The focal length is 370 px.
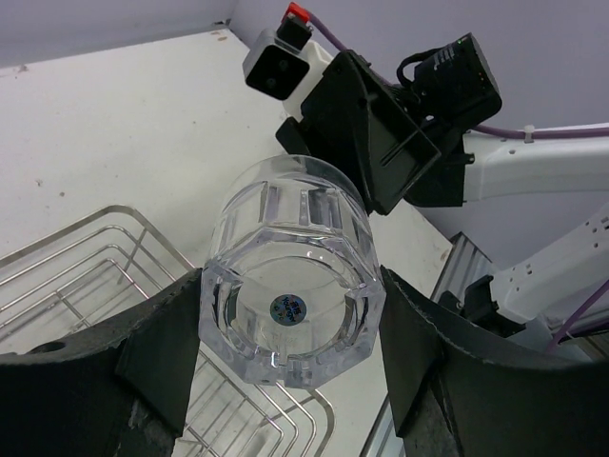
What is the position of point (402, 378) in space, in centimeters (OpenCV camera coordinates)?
(2.5, 4.0, 10.0)

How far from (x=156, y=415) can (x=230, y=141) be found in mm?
602

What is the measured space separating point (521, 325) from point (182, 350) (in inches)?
20.83

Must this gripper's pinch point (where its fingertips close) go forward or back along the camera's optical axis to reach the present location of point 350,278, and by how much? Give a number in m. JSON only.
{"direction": "back", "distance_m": 0.023}

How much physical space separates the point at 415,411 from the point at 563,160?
1.142 ft

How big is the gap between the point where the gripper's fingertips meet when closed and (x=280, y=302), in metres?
0.018

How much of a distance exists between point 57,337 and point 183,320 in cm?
34.9

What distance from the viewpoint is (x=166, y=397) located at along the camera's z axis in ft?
0.321

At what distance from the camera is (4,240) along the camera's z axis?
0.396m

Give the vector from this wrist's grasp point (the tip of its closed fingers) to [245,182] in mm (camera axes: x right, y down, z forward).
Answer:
(-21, -46, 15)

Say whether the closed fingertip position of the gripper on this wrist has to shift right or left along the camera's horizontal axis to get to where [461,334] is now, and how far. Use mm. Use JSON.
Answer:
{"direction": "right", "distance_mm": 41}

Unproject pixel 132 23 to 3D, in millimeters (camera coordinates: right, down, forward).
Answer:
(-318, -372, 656)

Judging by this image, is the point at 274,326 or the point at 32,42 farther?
the point at 32,42

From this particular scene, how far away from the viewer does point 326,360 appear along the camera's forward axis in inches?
5.26

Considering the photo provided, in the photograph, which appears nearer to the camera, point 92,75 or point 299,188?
point 299,188

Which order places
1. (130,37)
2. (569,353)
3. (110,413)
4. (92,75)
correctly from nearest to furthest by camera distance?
(110,413) < (92,75) < (130,37) < (569,353)

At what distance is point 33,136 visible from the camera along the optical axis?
0.475 meters

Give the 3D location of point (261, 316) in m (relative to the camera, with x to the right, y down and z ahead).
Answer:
(-0.018, 0.030, 0.132)

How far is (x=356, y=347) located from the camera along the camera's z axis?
13.2 cm

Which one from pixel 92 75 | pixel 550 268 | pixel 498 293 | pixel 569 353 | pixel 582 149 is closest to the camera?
pixel 582 149

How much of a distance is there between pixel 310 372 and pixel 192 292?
0.051 meters

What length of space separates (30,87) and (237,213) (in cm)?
55.3

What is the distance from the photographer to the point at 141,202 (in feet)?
1.646

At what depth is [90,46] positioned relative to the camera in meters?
0.609

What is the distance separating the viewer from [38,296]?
384 mm

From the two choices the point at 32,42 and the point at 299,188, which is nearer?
the point at 299,188

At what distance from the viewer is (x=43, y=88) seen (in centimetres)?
51.9
